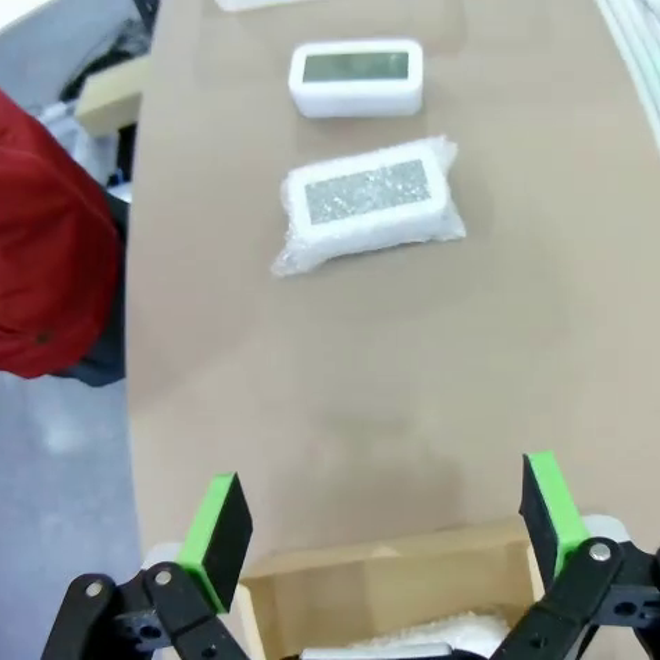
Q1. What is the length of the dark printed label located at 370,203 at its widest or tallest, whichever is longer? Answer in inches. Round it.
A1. ~4 in.

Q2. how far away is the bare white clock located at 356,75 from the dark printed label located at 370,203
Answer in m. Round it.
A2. ~0.15 m.

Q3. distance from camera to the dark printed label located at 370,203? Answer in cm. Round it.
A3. ~43 cm.

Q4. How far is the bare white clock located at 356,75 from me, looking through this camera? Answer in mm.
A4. ~466 mm.

